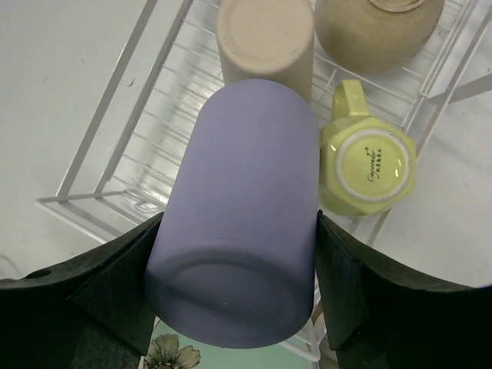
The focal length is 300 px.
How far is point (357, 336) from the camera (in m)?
0.085
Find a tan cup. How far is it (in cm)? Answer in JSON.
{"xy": [265, 36], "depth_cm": 18.0}
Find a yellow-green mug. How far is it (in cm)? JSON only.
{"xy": [367, 161], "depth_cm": 19.4}
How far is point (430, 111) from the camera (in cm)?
34.3
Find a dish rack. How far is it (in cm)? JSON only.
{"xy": [120, 176], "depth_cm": 37.1}
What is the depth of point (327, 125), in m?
0.211
